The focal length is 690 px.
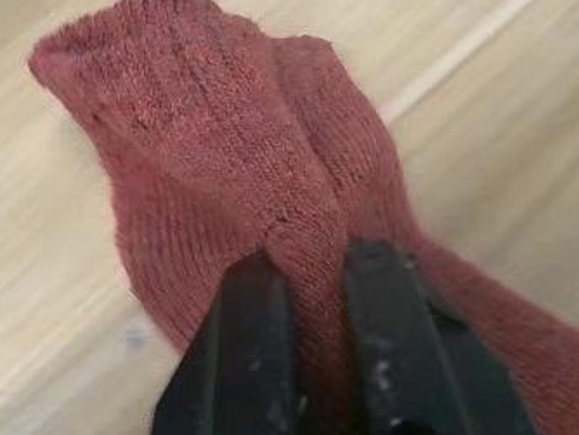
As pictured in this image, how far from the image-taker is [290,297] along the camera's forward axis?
0.09 m

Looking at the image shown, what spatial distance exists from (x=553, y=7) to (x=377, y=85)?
0.05m

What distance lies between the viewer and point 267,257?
0.10 meters

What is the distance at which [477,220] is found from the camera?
14.6cm

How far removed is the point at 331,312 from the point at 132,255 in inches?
1.66

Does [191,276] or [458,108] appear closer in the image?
[191,276]

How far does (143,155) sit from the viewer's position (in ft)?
0.37

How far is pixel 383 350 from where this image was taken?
0.07 metres

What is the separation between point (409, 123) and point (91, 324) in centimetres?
8.3

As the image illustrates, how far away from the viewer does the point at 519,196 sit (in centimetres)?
14.9

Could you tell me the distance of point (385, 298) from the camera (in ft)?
0.26

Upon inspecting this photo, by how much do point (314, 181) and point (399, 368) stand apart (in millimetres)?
39

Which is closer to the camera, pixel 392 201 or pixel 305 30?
pixel 392 201

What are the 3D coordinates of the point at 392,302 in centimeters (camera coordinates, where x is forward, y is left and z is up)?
(7.8, -1.2, -1.0)

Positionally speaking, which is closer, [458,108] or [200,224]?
[200,224]

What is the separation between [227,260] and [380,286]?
0.03 meters

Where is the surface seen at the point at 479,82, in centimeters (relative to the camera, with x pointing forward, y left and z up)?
(16.4, -4.5, 3.2)

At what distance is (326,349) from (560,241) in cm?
7.8

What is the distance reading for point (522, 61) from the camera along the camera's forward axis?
16.7 centimetres

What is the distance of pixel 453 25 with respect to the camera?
173mm

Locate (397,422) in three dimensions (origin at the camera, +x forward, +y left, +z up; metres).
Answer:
(0.063, -0.010, -0.019)
